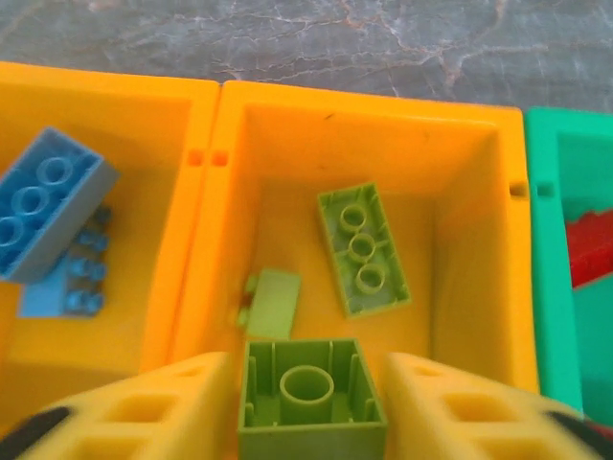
Horizontally, does moving the gripper right lead toward the blue brick at [58, 182]? True or false? False
In the photo, is the orange bin at [445, 163] right or left of the blue brick at [58, 182]? right
With a forward move of 2.5 inches, do the fingertips end up short of where they'd be level with the orange bin at [445, 163]? True or false? True
